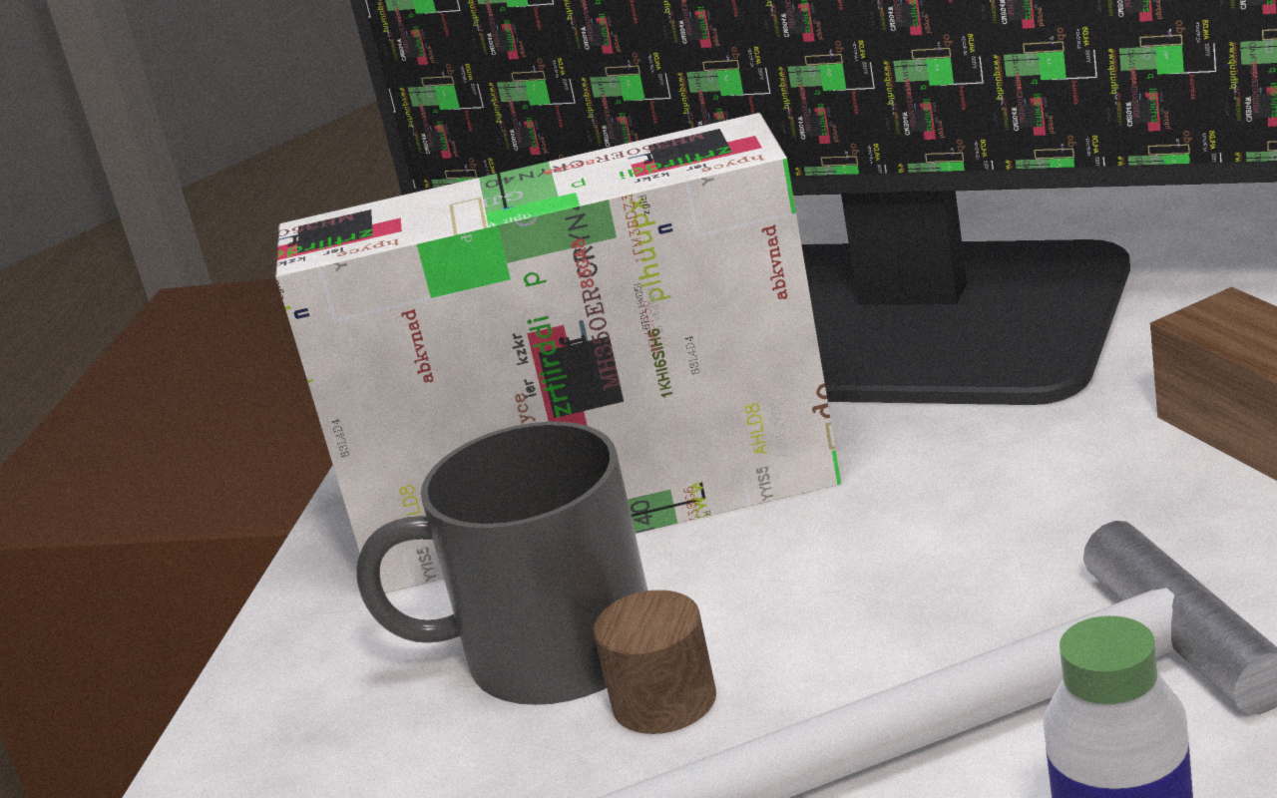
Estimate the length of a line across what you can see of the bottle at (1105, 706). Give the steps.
True size ≈ 4.3 cm
Edge pixels: (1048, 706), (1183, 706)
Size in pixels = 1183 − 1048 = 135 px
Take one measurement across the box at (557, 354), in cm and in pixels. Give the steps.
True size ≈ 22.7 cm
Edge pixels: (318, 410), (809, 297)
Size in pixels = √((809 − 318)² + (410 − 297)²) = 504 px
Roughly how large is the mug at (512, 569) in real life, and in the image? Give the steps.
True size ≈ 12.0 cm
Edge pixels: (364, 603), (637, 541)
Size in pixels = √((637 − 364)² + (603 − 541)²) = 280 px
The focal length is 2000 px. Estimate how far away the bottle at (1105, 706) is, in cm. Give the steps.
Depth = focal length × true size / size in pixels = 2000 × 4.3 / 135 = 63.7 cm
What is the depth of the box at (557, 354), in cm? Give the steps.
Depth = focal length × true size / size in pixels = 2000 × 22.7 / 504 = 90.1 cm
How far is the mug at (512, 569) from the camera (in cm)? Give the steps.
Depth = focal length × true size / size in pixels = 2000 × 12.0 / 280 = 85.7 cm
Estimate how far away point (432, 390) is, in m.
0.902
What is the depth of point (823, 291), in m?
1.118
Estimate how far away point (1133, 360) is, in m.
1.005
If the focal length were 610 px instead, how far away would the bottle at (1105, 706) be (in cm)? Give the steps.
Depth = focal length × true size / size in pixels = 610 × 4.3 / 135 = 19.4 cm
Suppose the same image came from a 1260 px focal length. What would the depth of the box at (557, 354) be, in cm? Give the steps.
Depth = focal length × true size / size in pixels = 1260 × 22.7 / 504 = 56.8 cm
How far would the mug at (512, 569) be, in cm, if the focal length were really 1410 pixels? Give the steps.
Depth = focal length × true size / size in pixels = 1410 × 12.0 / 280 = 60.4 cm
